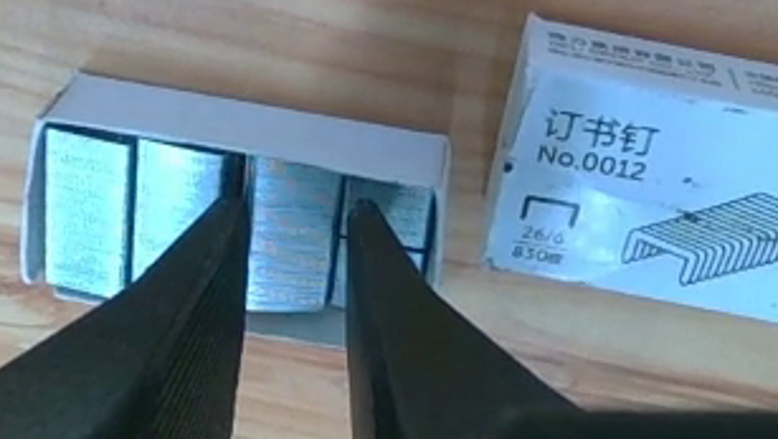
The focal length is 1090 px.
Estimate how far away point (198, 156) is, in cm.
14.6
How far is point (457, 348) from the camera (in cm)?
9.2
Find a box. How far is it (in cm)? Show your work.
Location: (715, 183)
Edge pixels: (712, 308), (760, 64)
Size in the image = sqrt((760 - 712)^2 + (308 - 64)^2) = 249 px
Real size ≈ 3.2 cm
Depth = focal length * real size / size in the image = 1090 * 3.2 / 249 = 14.0 cm
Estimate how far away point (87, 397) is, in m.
0.081
